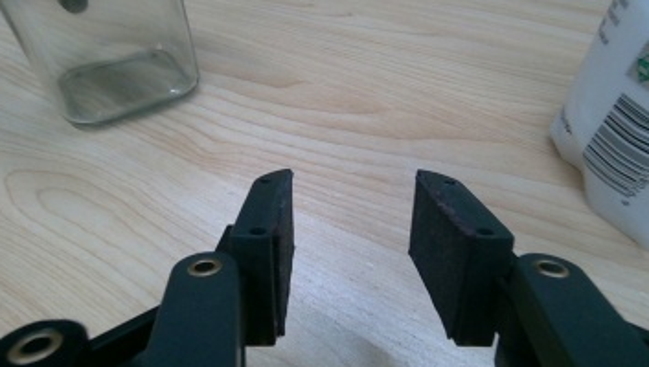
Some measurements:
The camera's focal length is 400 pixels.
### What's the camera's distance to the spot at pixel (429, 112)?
8.3 inches

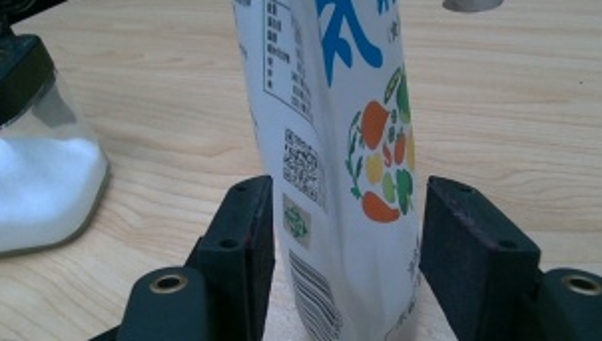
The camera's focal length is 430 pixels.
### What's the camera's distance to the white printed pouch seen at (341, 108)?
3.3 inches

